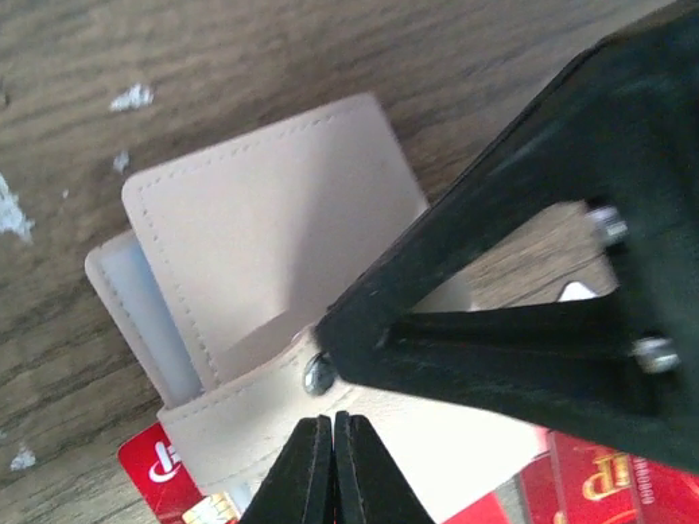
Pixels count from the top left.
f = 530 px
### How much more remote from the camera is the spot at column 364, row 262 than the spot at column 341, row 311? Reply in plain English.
I'd say 2.1 cm.

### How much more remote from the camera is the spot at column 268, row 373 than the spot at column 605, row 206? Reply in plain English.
I'd say 4.0 cm.

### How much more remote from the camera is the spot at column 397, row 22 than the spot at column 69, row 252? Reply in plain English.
I'd say 2.8 cm.

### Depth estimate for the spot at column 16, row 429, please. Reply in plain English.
Around 12.0 cm.

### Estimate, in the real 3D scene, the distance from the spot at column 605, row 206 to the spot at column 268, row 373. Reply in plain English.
~7.3 cm

